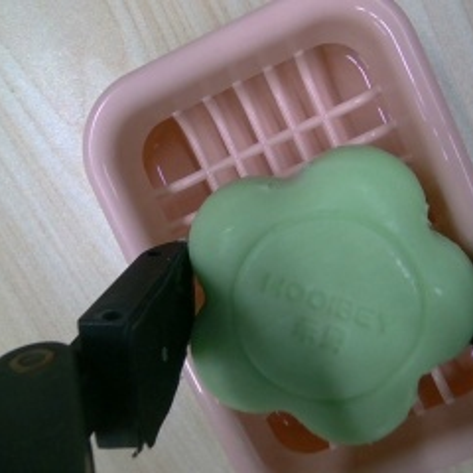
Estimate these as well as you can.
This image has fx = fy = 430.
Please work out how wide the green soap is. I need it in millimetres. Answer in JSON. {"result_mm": 53}
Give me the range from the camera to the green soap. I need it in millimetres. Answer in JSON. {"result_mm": 71}
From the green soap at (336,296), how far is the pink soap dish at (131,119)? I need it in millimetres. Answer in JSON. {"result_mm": 68}
